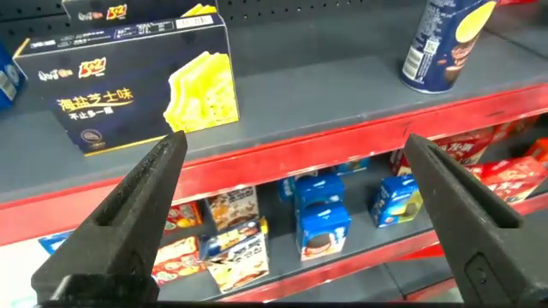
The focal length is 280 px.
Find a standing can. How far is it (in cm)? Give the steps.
Position in the image: (445, 43)
Edges: (419, 25), (470, 52)
Size in pixels = sqrt((470 - 419)^2 + (52 - 25)^2) = 58 px
Real size ≈ 6.3 cm
Distance = focal length * real size / size in pixels = 280 * 6.3 / 58 = 30.4 cm
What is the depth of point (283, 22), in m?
0.48
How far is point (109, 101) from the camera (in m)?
0.24
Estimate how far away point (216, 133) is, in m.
0.29
